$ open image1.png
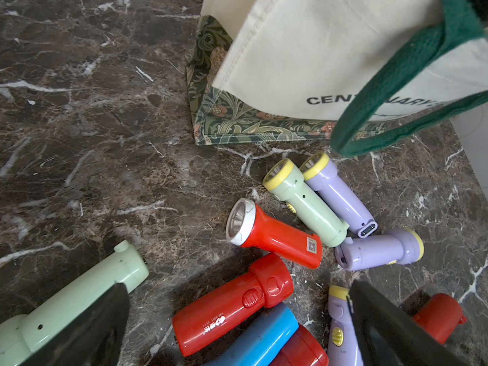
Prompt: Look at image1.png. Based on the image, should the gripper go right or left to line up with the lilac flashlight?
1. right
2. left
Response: 1

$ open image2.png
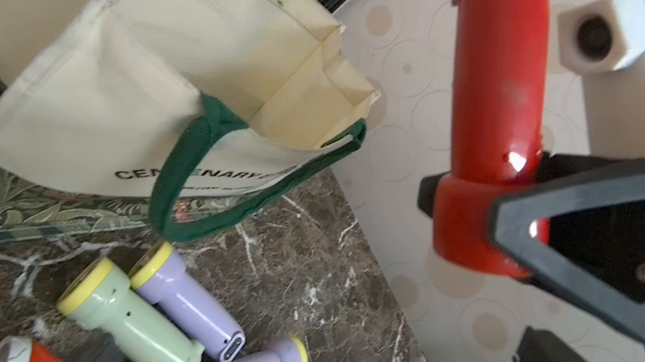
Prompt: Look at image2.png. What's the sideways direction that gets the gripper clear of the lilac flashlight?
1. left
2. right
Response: 2

